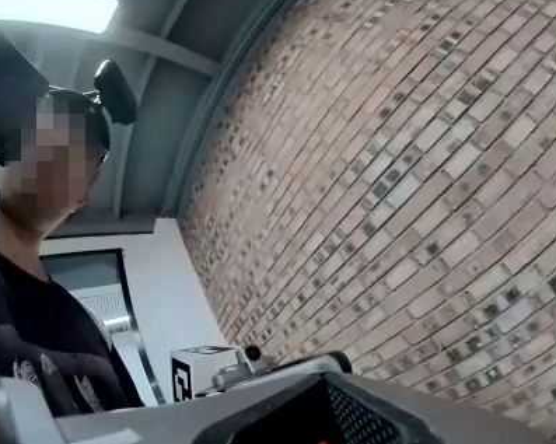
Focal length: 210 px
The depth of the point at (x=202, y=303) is 1.524 metres.
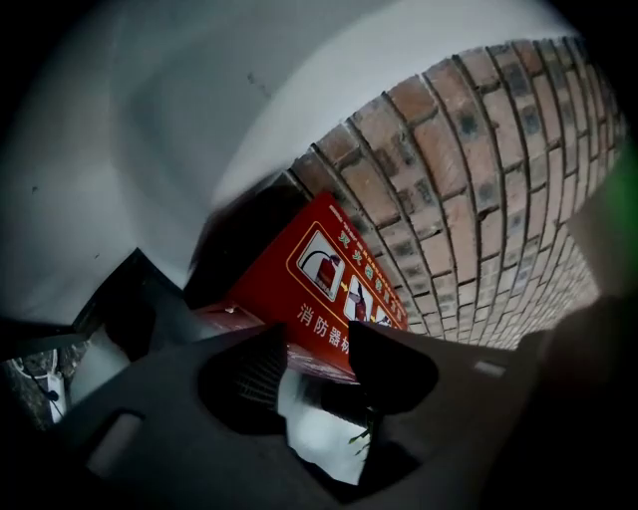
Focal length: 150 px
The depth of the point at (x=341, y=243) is 0.202 metres.
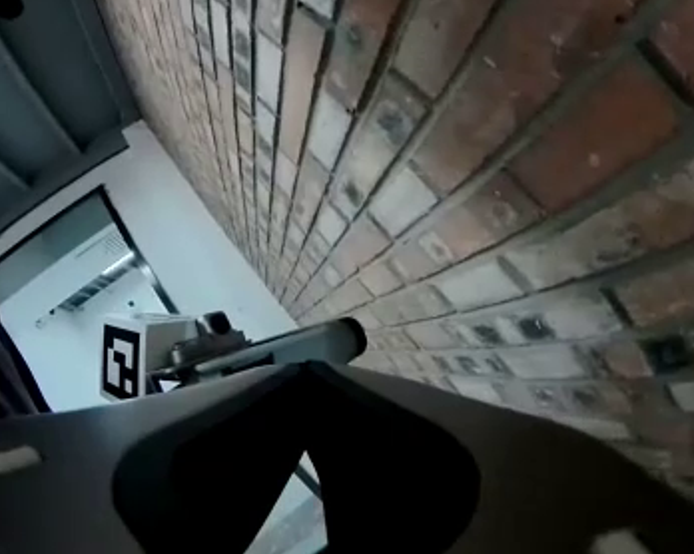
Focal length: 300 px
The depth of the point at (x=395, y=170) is 0.291 metres.
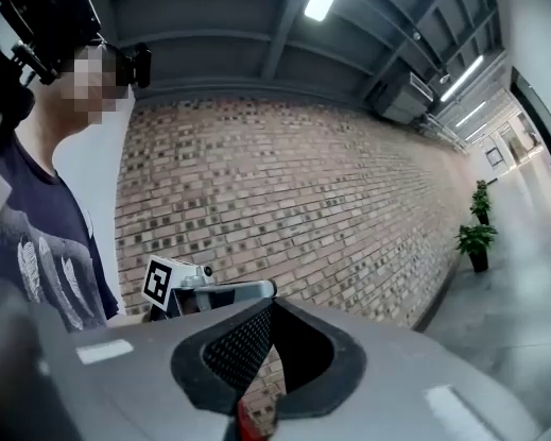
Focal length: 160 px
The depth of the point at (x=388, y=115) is 1.886 metres.
